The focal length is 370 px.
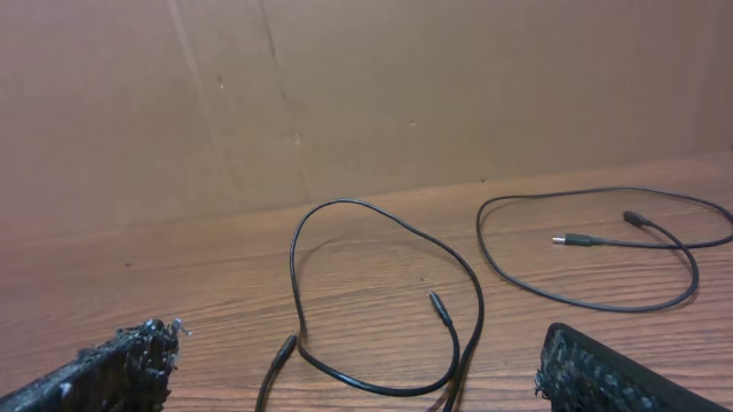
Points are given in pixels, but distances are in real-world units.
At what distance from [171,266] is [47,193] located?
383 millimetres

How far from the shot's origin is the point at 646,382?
64mm

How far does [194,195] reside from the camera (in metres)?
0.679

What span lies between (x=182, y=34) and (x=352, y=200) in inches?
14.32

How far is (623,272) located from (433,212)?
0.244 m

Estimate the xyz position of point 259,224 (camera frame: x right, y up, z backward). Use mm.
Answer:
(-172, -34, -616)

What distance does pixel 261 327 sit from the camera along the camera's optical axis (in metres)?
0.386

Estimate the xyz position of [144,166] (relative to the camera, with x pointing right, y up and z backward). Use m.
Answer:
(-0.393, 0.068, -0.664)

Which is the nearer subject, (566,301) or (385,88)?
(566,301)

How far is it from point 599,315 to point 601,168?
1.098 ft

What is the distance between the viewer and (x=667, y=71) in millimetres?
519

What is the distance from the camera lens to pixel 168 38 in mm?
567

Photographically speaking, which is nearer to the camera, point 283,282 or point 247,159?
point 283,282

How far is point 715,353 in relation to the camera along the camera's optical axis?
0.895 ft

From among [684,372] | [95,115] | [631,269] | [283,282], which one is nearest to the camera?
[684,372]

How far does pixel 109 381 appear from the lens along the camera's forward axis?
0.069 metres

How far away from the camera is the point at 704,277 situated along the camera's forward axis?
13.37 inches
